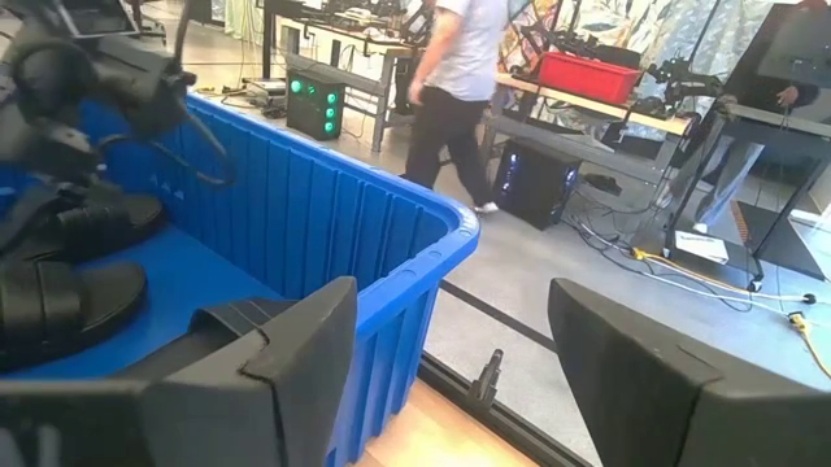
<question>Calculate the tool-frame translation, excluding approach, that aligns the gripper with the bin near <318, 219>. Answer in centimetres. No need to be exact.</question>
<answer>left 11 cm; down 9 cm</answer>
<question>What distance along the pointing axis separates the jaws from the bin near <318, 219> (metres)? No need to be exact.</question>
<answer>approximately 0.33 m</answer>
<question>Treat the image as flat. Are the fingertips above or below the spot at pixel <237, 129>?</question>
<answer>below</answer>
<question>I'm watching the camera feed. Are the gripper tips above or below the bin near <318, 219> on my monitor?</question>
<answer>below</answer>
